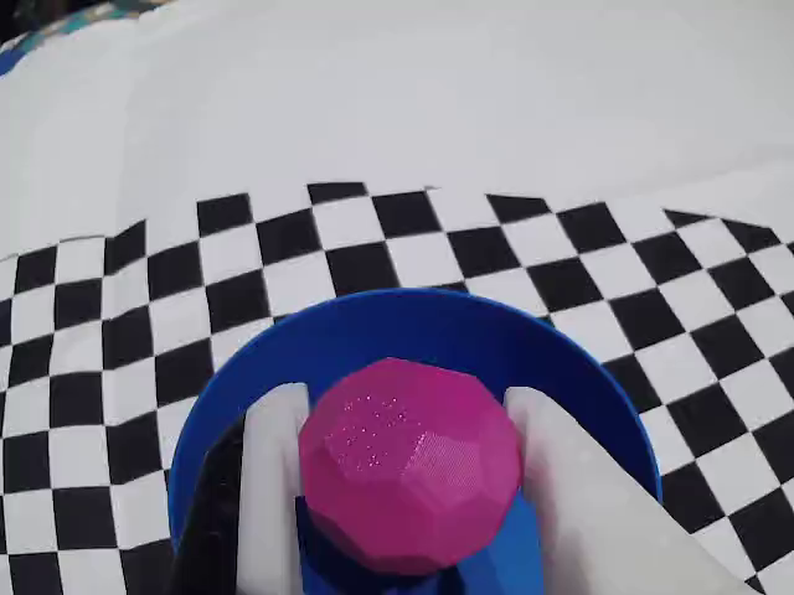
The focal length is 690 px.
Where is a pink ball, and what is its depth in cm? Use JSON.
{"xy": [412, 458], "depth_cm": 9.7}
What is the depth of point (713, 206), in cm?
23.6
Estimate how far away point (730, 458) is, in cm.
17.1
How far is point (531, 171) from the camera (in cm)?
24.5
